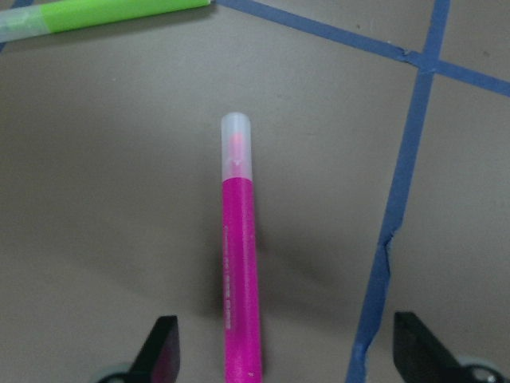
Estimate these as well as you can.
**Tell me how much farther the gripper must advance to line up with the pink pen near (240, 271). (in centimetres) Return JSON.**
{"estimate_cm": 1.2}

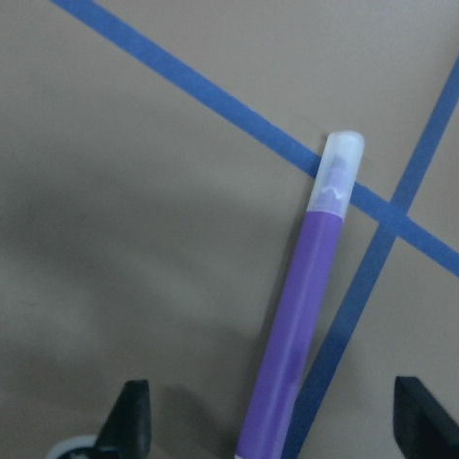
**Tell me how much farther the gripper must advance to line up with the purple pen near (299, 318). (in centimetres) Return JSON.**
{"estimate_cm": 1.4}

